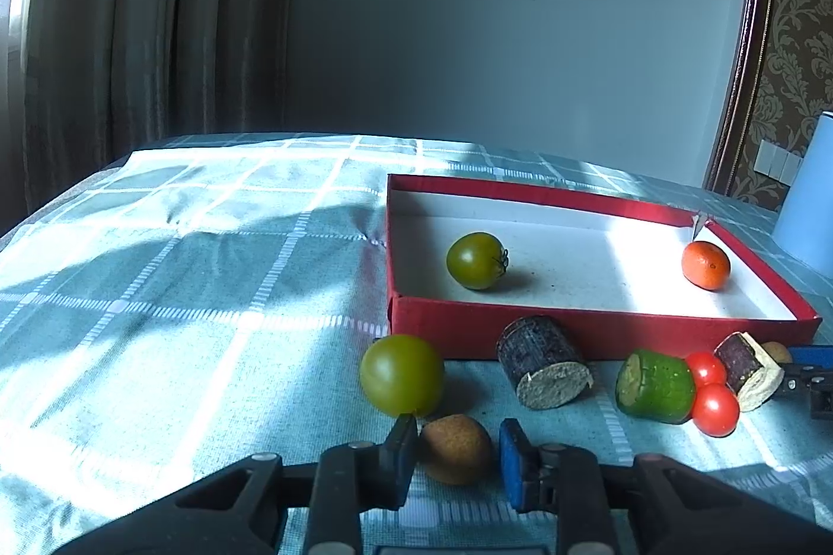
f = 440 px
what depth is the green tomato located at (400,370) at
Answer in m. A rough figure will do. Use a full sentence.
Seen from the camera, the green tomato located at (400,370) lies at a depth of 0.16 m.

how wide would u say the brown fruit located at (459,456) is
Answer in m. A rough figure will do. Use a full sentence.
In reality, the brown fruit located at (459,456) is 0.02 m wide.

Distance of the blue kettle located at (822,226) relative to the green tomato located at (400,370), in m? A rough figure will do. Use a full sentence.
Going straight from the green tomato located at (400,370) to the blue kettle located at (822,226) covers 0.62 m.

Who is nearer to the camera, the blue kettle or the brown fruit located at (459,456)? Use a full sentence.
Of the brown fruit located at (459,456) and the blue kettle, the one nearer the lens is the brown fruit.

